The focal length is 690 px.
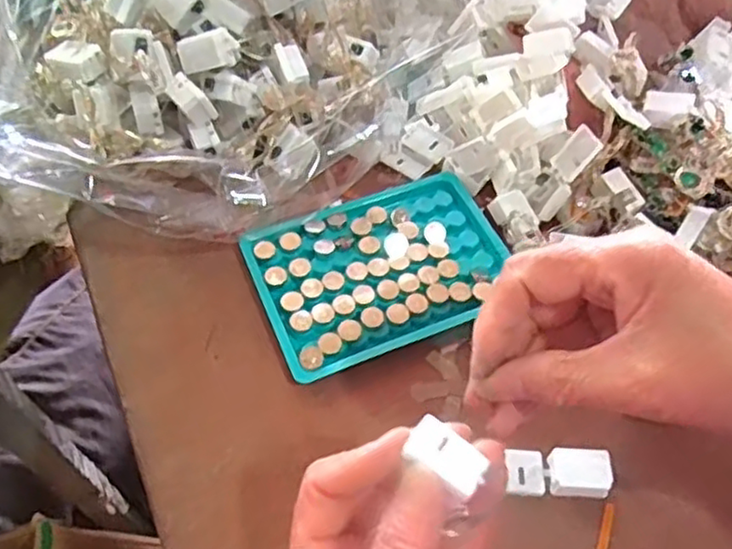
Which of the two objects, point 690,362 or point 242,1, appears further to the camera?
point 242,1

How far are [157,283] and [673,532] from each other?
0.907 ft

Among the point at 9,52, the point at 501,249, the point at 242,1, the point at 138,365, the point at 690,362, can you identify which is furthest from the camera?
the point at 9,52

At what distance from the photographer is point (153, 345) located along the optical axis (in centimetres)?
34.5

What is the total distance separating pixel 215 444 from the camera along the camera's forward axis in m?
0.314

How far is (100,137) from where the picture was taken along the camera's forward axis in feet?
1.182

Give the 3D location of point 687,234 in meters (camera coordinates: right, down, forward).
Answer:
(0.163, -0.021, 0.347)

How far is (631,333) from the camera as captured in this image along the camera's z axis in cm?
22.8

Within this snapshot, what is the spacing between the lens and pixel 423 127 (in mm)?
417

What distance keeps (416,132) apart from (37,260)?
0.283 metres

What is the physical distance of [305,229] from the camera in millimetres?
375

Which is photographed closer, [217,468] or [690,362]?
[690,362]

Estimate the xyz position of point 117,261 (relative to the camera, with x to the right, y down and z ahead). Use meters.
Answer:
(-0.136, -0.007, 0.376)

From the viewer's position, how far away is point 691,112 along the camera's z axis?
0.368 metres

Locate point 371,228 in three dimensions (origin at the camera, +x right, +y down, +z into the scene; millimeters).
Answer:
(3, -25, 377)

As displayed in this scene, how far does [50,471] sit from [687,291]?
0.563 metres

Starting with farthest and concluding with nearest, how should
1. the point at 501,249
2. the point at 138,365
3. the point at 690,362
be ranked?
the point at 501,249 > the point at 138,365 > the point at 690,362

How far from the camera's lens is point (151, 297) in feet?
1.190

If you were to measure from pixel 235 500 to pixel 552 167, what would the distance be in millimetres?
238

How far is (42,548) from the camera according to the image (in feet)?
1.659

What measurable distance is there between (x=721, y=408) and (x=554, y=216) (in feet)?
0.607

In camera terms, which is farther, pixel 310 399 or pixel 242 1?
pixel 242 1

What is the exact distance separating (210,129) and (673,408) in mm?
267
